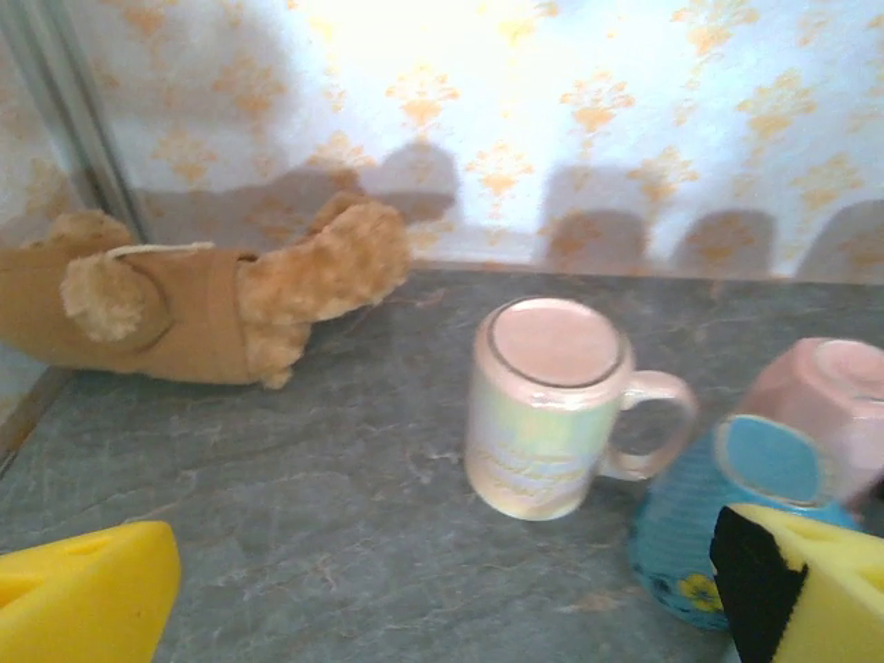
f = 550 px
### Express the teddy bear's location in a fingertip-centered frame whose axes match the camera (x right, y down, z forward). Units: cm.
(-16.7, -5.3, 25.8)

